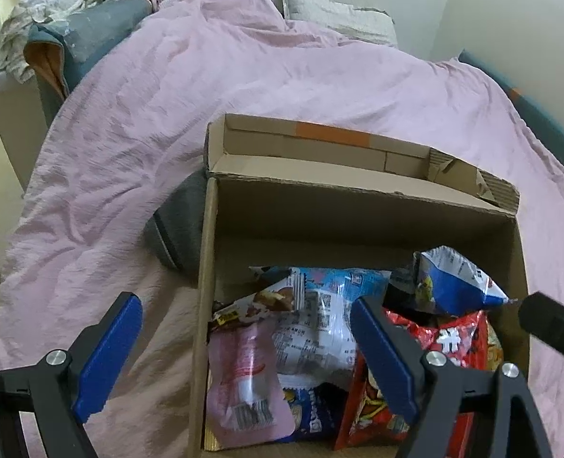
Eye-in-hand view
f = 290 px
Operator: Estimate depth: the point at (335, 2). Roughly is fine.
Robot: Approximately 115 cm
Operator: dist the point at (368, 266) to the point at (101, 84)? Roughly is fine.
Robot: Approximately 38 cm
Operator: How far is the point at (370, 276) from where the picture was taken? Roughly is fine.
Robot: Approximately 22 cm
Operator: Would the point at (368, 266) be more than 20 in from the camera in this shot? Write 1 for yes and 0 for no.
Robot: 0
